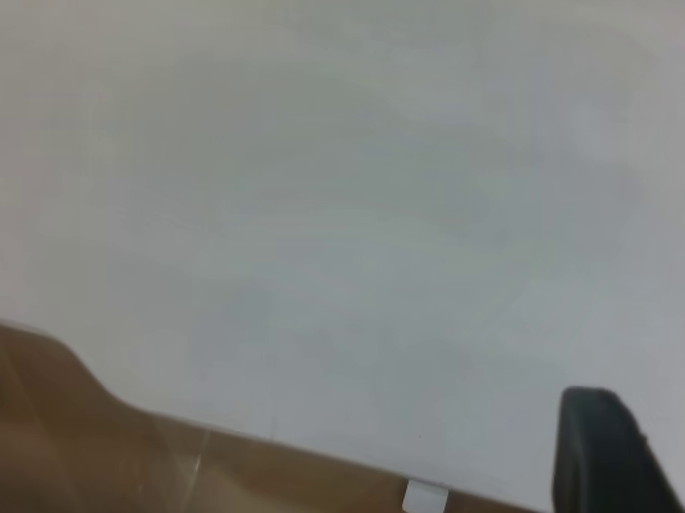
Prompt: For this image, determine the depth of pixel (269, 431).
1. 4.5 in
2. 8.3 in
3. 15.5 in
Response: 3. 15.5 in

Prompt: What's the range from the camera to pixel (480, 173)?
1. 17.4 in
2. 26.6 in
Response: 1. 17.4 in

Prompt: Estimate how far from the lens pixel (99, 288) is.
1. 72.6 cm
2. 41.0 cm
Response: 2. 41.0 cm

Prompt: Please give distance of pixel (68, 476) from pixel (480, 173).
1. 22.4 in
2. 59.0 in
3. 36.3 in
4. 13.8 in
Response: 3. 36.3 in

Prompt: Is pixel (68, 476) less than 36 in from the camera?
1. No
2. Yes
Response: 1. No

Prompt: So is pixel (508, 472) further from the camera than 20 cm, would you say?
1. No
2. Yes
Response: 2. Yes

